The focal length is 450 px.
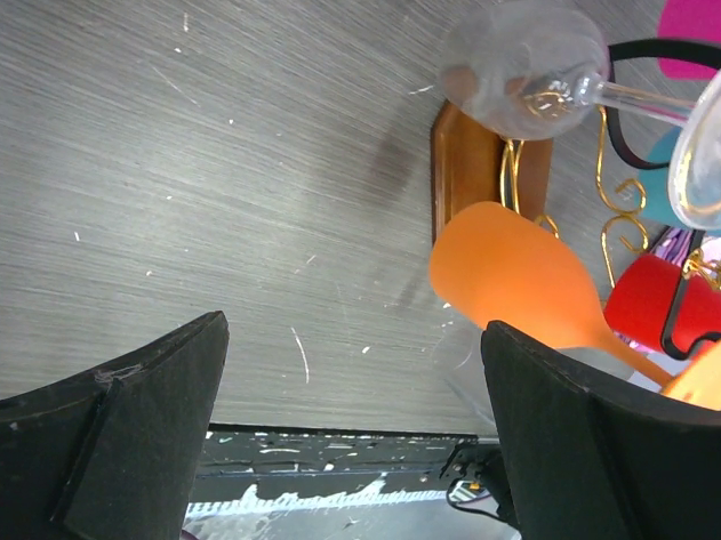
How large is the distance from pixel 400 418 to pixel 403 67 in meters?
0.42

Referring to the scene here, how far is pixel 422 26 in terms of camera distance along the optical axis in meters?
0.35

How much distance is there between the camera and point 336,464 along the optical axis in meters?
0.57

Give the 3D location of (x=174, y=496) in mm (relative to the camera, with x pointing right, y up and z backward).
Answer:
(-45, -55, -108)

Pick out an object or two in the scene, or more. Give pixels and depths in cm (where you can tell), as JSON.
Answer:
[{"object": "orange glass", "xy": [514, 275]}, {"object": "gold curly-wire rack", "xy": [461, 167]}, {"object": "table", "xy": [223, 167], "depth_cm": 33.8}, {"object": "see-through clear glass", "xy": [526, 70]}]

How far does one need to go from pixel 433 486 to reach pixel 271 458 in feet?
1.00

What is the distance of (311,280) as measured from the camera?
42.0 centimetres

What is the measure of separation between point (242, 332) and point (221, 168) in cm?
15.6

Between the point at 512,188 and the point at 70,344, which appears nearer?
the point at 70,344

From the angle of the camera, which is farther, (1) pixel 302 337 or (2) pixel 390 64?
(1) pixel 302 337

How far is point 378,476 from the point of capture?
0.62 meters

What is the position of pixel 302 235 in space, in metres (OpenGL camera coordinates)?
(-0.051, 0.030, -0.393)

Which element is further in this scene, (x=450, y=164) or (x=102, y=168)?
(x=450, y=164)

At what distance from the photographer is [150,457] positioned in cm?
9.4

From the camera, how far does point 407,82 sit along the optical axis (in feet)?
1.20

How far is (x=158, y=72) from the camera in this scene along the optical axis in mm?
292

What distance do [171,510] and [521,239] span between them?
233 millimetres

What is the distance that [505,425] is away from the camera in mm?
125
